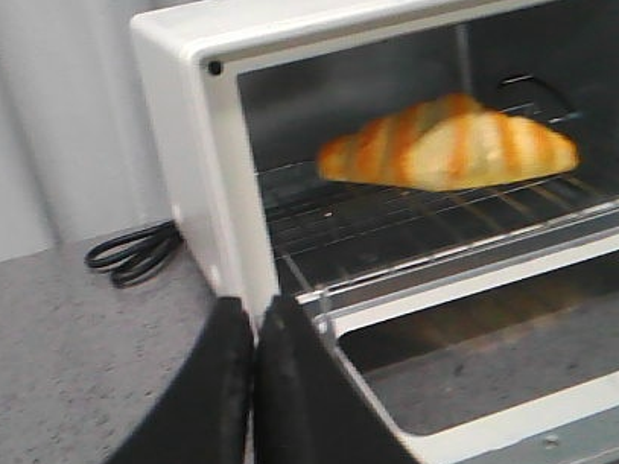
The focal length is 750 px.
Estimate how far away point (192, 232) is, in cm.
51.0
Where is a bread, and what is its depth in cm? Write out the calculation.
Position in the image: (447, 143)
Opposite edges: (318, 156), (553, 131)
Apparent span = sqrt((553 - 318)^2 + (156 - 131)^2) = 236 px
Physical span: about 14.4 cm
Distance from the camera = focal length * physical span / apparent span = 750 * 14.4 / 236 = 45.8 cm
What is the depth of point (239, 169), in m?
0.391
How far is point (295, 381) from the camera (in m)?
0.085
